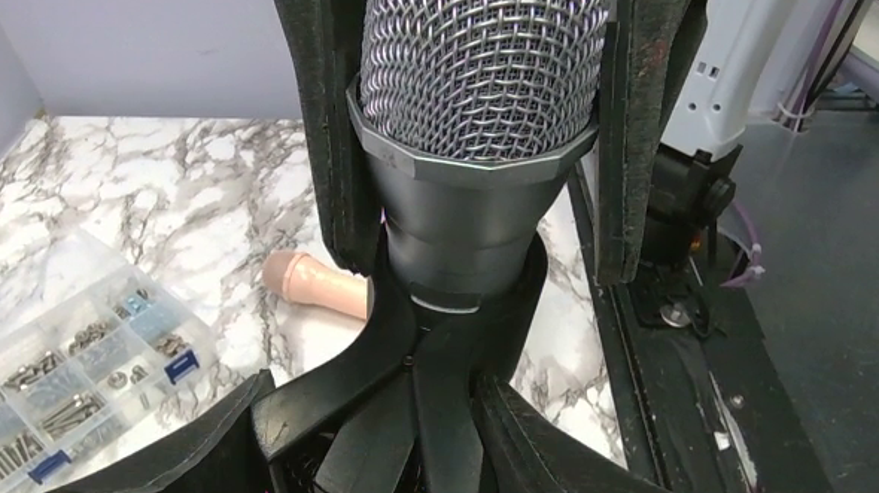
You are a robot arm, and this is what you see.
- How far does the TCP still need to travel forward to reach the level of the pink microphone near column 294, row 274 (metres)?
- Counting only the direction the gripper points, the pink microphone near column 294, row 274 is ahead of the jaw tips by 0.296 metres.
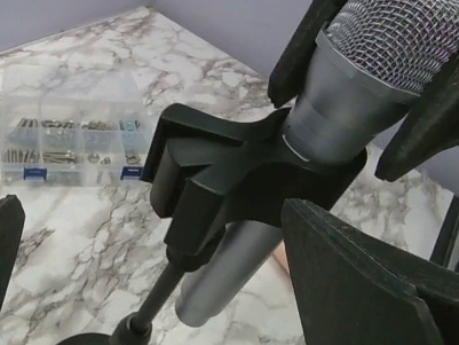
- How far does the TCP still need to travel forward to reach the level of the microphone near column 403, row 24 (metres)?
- Counting only the direction the gripper points, the microphone near column 403, row 24 is ahead of the jaw tips by 0.048 metres.
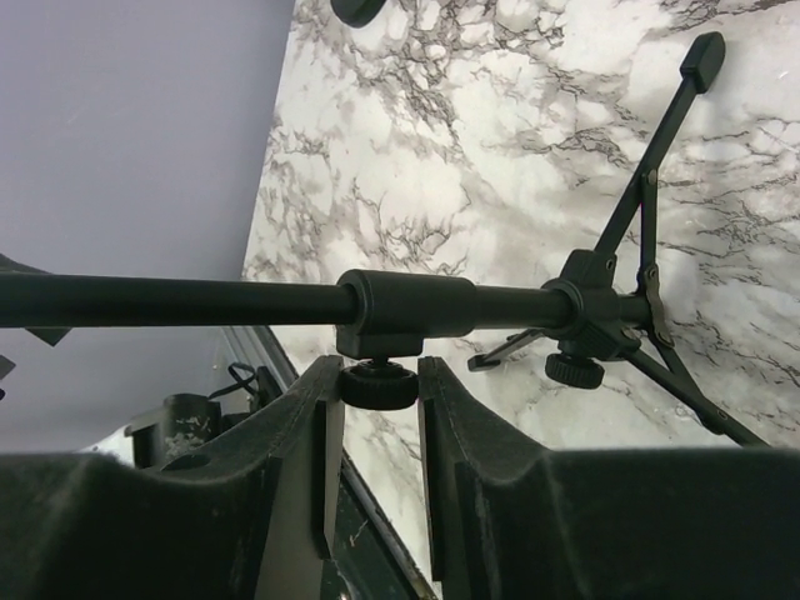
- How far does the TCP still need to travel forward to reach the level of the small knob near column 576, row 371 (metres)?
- Counting only the direction the gripper points, the small knob near column 576, row 371 is ahead of the jaw tips by 0.017 metres.
